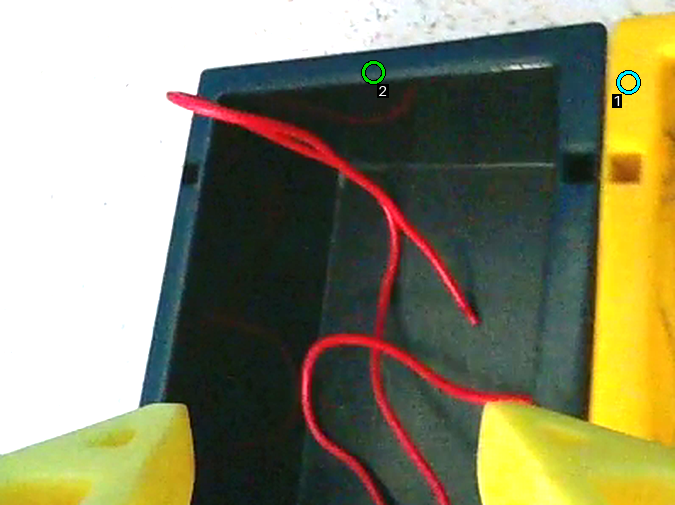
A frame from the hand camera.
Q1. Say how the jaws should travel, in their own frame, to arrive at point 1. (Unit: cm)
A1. 6.3 to the right, 3.1 up, 7.0 forward

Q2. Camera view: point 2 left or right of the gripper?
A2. right

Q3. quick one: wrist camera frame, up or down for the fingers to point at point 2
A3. up

